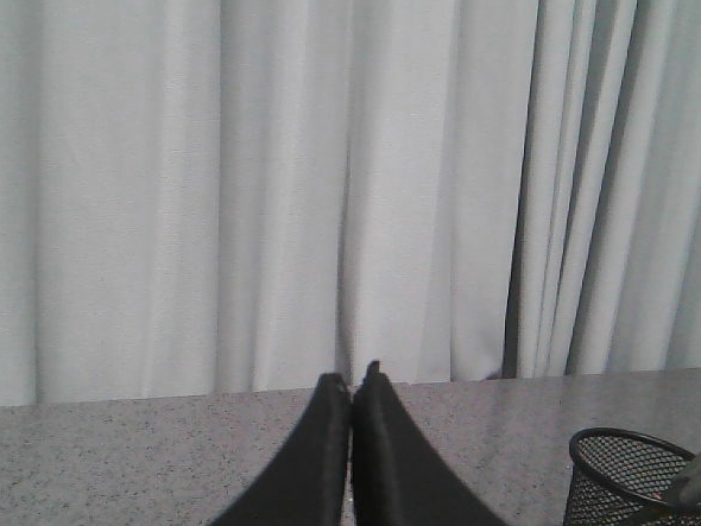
<question>Out of pixel column 160, row 30 and pixel column 535, row 77, which one is the farther away? Tell me briefly.</question>
<answer>I think pixel column 535, row 77.</answer>
<question>Distance of pixel column 643, row 244 from the lens? Round it. Tell me briefly.</question>
<answer>The camera is 81 centimetres from pixel column 643, row 244.</answer>
<question>depth check: pixel column 529, row 376 vs pixel column 163, row 132, which is farther
Tell me briefly.</question>
<answer>Farther: pixel column 529, row 376</answer>
<question>How far is it from pixel column 529, row 376 over to pixel column 163, row 132? Round it. Tell me briefly.</question>
<answer>About 55 centimetres.</answer>
<question>how far away is pixel column 119, row 435 from the camera in this shot
Round it. Tell me briefly.</question>
<answer>The camera is 50 centimetres from pixel column 119, row 435.</answer>
<question>Distance from camera to pixel column 149, row 419: does it exceed 20 centimetres? (yes/no)</question>
<answer>Yes.</answer>
<question>Now find how far pixel column 535, row 77 is from pixel column 160, row 30. Round it. Tell me briefly.</question>
<answer>I'd say 43 centimetres.</answer>
